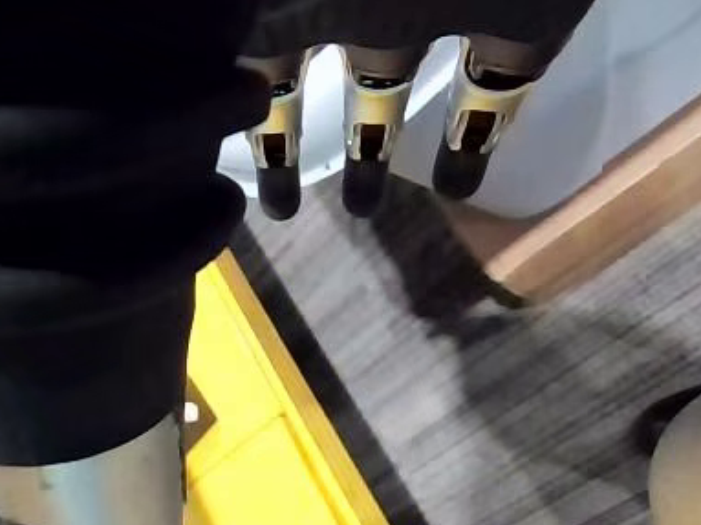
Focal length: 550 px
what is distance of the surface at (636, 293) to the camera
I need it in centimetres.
About 58.5 centimeters.
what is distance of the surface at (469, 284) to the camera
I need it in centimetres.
About 66.6 centimeters.
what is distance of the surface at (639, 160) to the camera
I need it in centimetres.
About 41.5 centimeters.
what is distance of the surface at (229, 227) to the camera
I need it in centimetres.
About 6.4 centimeters.
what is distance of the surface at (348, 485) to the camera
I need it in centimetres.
About 48.2 centimeters.
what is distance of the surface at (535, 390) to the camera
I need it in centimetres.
About 61.3 centimeters.
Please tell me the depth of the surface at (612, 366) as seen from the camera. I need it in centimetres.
The depth is 58.4 centimeters.
